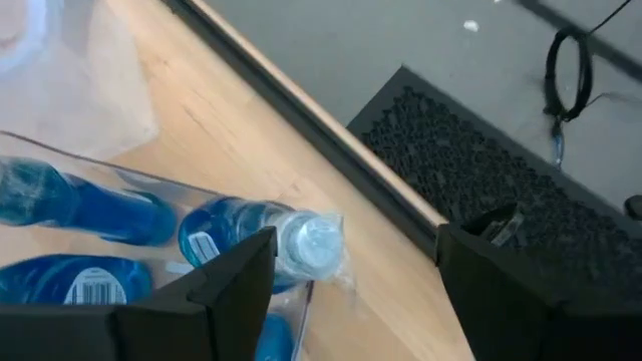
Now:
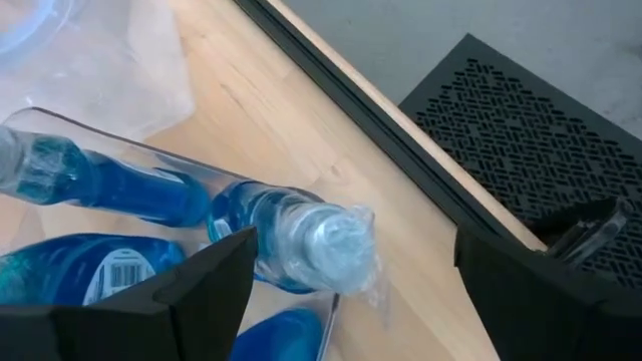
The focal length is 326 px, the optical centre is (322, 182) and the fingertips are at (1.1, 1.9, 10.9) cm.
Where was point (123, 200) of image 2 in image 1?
[98, 219]
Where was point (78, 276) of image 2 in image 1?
[52, 295]
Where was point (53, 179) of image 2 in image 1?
[33, 202]
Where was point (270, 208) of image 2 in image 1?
[254, 217]
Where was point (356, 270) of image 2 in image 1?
[331, 259]
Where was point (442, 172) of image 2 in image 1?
[390, 187]
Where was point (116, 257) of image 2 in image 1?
[87, 276]
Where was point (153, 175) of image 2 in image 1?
[126, 196]
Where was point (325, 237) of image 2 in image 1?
[308, 235]
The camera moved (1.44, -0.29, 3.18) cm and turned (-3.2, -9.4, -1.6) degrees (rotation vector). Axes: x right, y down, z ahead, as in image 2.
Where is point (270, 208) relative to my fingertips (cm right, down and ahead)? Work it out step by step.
Match in image 1: (254, 217)
Lens distortion: small
With the camera's turn undone = (254, 217) rotated by (3.2, 9.4, 1.6) degrees = (308, 197)
Parallax in x = 308 - 270 = 38 px
Pixels from centre = 308 - 322 = -14 px
Depth = (focal length * move right - pixels from centre * move ahead) / parallax = (326 * 1.44 - (-14) * 3.18) / 38 = (469.44 - (-44.52)) / 38 = 513.96 / 38 = 13.5 cm
Right of the camera = (x - centre x) * depth / focal length = (270 - 322) * 13.5 / 326 = -2.2 cm
Down from the camera = (y - centre y) * depth / focal length = (208 - 182) * 13.5 / 326 = 1.1 cm
Offset = (right, down, depth) - fingertips = (-2.2, 1.1, 13.5) - (1.1, 1.9, 10.9) = (-3.3, -0.8, 2.6) cm
Between the fingers? no
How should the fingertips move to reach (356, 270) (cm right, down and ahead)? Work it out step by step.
Match in image 1: (331, 259)
Lens distortion: small
With the camera's turn undone = (331, 259) rotated by (3.2, 9.4, 1.6) degrees = (383, 242)
Parallax in y = 242 - 270 = -28 px
Pixels from centre = 242 - 182 = 60 px
Depth = (focal length * move down - pixels from centre * move ahead) / parallax = (326 * (-0.29) - 60 * 3.18) / (-28) = (-94.54 - 190.8) / (-28) = -285.34 / (-28) = 10.2 cm
Right of the camera = (x - centre x) * depth / focal length = (356 - 322) * 10.2 / 326 = 1.1 cm
Down from the camera = (y - centre y) * depth / focal length = (270 - 182) * 10.2 / 326 = 2.8 cm
Offset = (right, down, depth) - fingertips = (1.1, 2.8, 10.2) - (1.1, 1.9, 10.9) = (0.0, 0.9, -0.7) cm
Between the fingers? yes
